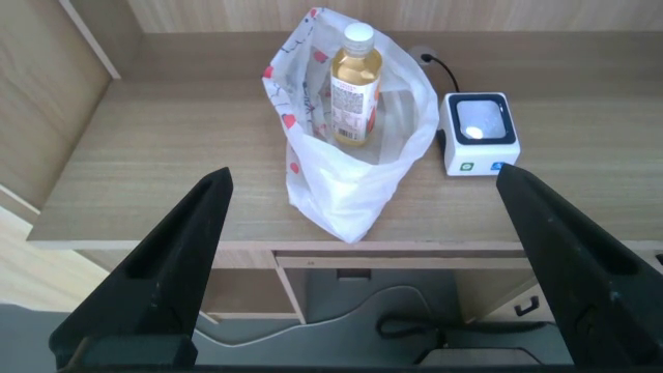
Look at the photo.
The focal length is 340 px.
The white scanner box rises 6.8cm from the table.
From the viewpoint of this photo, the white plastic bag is 38.4cm away.
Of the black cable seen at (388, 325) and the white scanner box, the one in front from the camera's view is the white scanner box.
